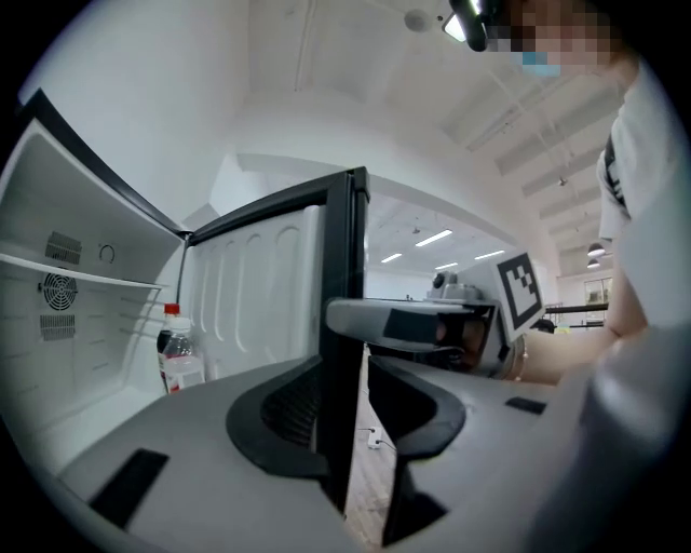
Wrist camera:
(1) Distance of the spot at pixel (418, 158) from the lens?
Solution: 147.1 cm.
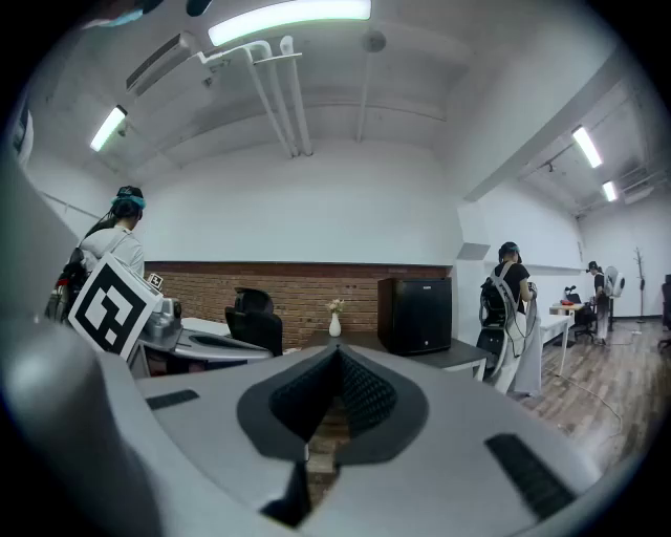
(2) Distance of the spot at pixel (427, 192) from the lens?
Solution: 167.7 cm.
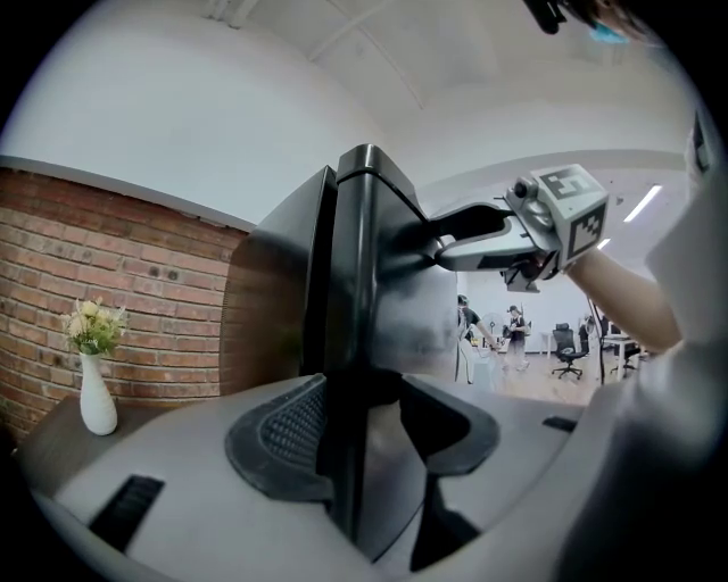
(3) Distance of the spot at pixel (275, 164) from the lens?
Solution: 61.8 cm.
